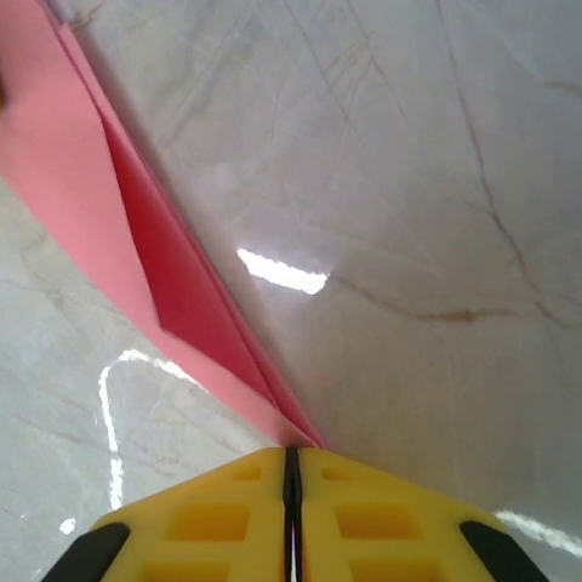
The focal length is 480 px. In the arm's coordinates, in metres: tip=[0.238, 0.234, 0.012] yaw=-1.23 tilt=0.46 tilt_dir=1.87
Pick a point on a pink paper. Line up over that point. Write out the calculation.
Pink paper: pixel (61, 146)
Spot straight below the gripper: (301, 459)
Error right in the picture ≈ -0.048 m
Error up in the picture ≈ 0.059 m
Picture right, in the arm's axes = (cos(yaw), sin(yaw)) = (cos(-1.23), sin(-1.23)) = (0.334, -0.942)
Picture up, in the arm's axes = (-sin(yaw), cos(yaw)) = (0.942, 0.334)
Move = error right × picture right + error up × picture up = -0.048 × (0.334, -0.942) + 0.059 × (0.942, 0.334) = (0.040, 0.065) m
New position = tip + move = (0.238, 0.234) + (0.040, 0.065) = (0.278, 0.299) m
Length of the move = √(0.040² + 0.065²) = 0.076 m
Already lined up (within 0.02 m)? 0.076 ≥ 0.02, so no
